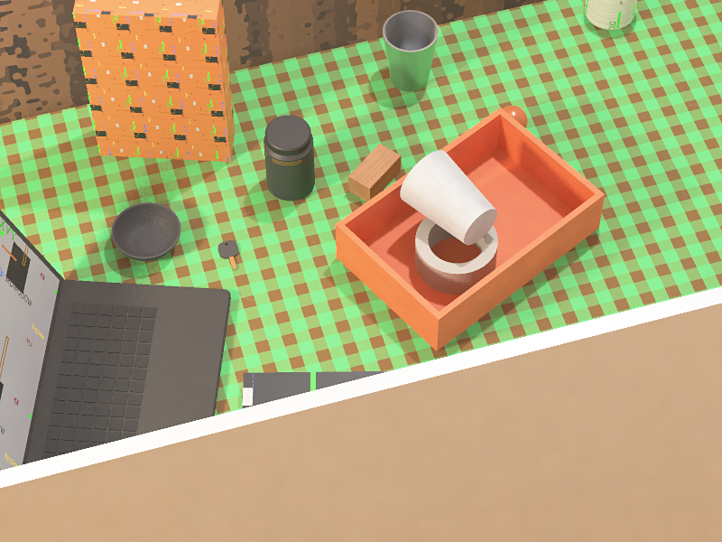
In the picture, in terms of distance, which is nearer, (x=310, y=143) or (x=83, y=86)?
(x=310, y=143)

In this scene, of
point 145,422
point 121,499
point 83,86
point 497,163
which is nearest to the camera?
point 121,499

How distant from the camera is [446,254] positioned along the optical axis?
2564mm

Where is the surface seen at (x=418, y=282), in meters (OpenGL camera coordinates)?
(0.076, -0.015, -2.538)

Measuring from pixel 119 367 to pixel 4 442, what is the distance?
0.194 m

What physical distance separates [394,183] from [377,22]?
0.684 m

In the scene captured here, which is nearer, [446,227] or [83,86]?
[446,227]

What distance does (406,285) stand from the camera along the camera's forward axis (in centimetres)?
244.8

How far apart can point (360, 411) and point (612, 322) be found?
0.959 feet

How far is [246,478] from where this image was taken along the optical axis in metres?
2.102

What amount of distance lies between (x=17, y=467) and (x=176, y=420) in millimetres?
445

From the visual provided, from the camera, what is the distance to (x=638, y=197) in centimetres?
262.1

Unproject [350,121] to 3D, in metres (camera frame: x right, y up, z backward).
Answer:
(-0.015, 0.212, -2.700)

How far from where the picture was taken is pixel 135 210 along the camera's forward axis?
101.70 inches

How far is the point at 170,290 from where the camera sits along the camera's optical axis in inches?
99.29

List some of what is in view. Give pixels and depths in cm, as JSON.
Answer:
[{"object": "jar", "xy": [289, 158], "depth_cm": 253.9}, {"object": "cup", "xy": [410, 48], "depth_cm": 273.6}]

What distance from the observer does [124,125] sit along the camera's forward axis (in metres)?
2.607

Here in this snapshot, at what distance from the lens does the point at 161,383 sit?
96.06 inches
